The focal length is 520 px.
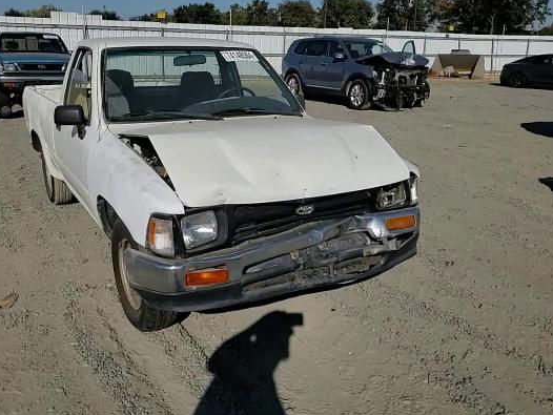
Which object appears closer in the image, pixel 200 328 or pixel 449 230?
pixel 200 328

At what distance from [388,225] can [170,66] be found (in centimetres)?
239

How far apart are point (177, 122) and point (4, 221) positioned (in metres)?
2.67

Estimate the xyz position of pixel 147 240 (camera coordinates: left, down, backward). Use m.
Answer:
(0.68, 0.17, -2.76)

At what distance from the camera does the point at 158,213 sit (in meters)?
2.74

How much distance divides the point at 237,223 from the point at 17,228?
3243 mm

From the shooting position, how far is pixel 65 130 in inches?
177

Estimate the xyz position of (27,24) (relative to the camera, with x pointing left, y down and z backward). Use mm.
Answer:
(9596, -7060, -20011)

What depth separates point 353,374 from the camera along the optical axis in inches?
117

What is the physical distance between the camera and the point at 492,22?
7038 centimetres

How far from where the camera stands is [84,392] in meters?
2.80

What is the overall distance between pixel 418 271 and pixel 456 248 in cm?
69

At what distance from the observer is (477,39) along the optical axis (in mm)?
30392

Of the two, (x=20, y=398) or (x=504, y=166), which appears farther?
(x=504, y=166)

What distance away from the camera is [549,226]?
543 centimetres

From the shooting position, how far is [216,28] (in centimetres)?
2442

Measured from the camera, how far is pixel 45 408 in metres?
2.67

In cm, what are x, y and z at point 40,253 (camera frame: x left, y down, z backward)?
(206, 40, -457)

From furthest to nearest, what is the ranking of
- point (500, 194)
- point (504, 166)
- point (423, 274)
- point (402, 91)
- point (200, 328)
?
point (402, 91) → point (504, 166) → point (500, 194) → point (423, 274) → point (200, 328)

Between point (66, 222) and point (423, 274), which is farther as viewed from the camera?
point (66, 222)

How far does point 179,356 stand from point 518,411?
6.16ft

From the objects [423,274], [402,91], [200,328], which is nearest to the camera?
[200,328]

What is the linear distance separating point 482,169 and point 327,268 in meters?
5.48
